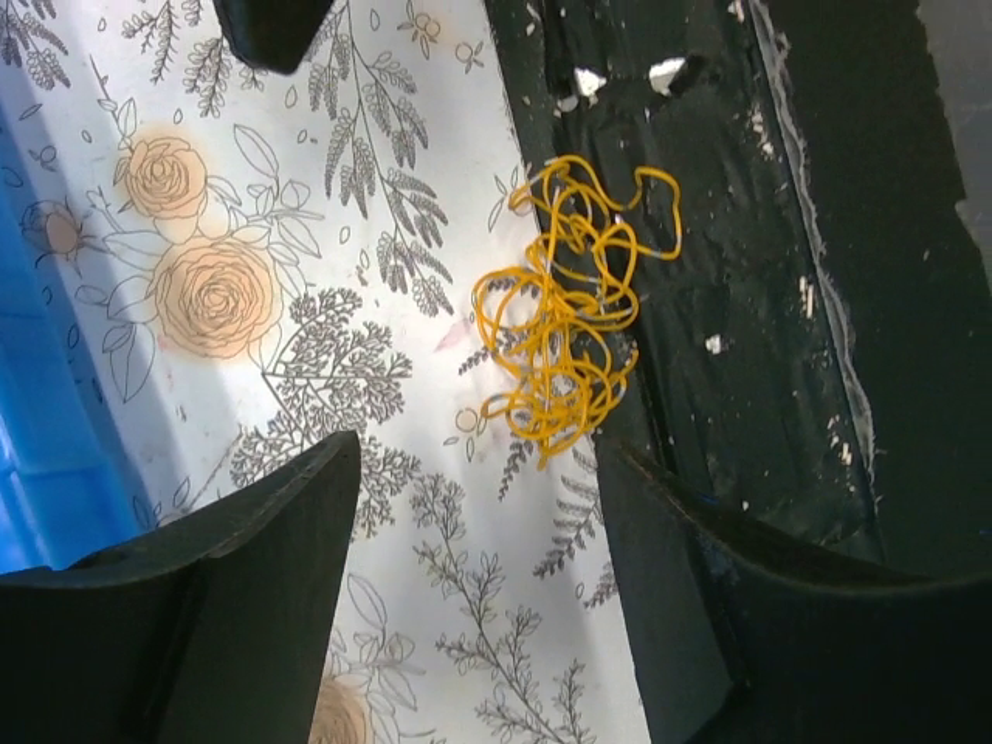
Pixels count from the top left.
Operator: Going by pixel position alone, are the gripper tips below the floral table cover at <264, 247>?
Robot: yes
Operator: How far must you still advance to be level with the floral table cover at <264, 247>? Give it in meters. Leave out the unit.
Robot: 0.075
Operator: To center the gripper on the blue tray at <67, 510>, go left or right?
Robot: left
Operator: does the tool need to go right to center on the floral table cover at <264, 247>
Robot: no
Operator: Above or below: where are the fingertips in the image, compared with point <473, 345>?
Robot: below
